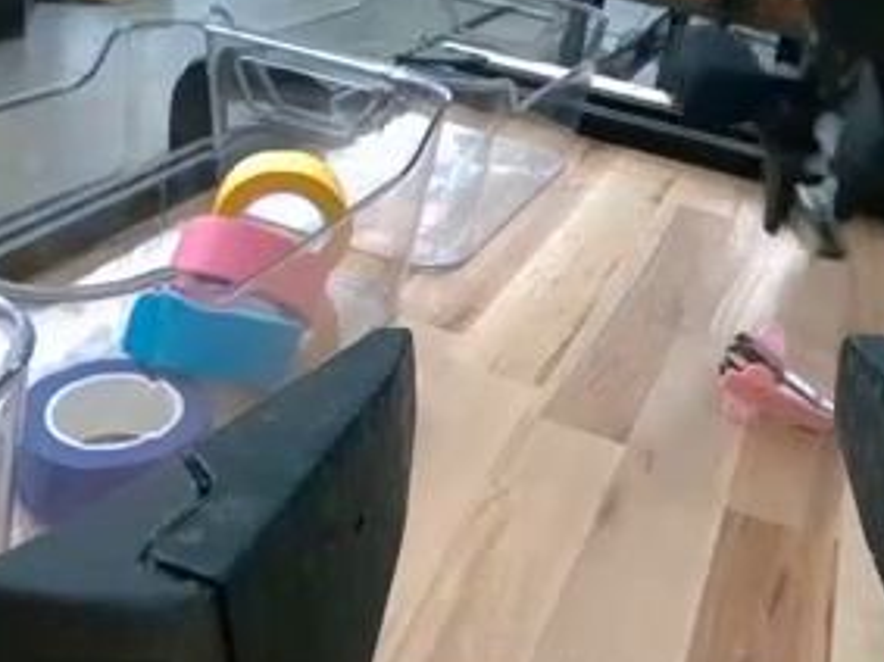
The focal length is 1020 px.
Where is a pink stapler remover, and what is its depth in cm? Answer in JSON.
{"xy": [766, 388], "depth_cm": 45.8}
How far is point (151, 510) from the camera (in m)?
0.07
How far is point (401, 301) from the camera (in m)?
0.50
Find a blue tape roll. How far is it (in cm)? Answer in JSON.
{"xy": [114, 416], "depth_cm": 33.3}
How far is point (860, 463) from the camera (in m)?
0.10
